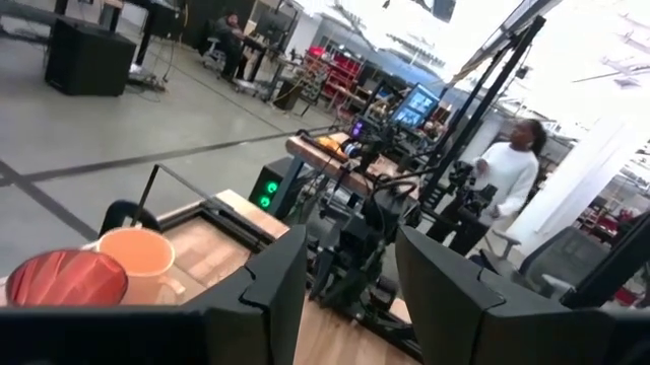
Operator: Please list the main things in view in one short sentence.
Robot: The view includes an orange mug, a shiny red object, wooden-topped tables, robotic equipment, a monitor, office chairs and two people.
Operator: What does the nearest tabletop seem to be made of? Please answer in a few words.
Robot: Light-coloured wood.
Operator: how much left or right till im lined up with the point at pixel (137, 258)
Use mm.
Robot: 256 to the left
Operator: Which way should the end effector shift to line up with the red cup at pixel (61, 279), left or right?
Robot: left
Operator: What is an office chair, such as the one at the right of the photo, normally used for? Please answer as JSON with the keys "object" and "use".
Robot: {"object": "office chair", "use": "sitting at a desk or workstation"}
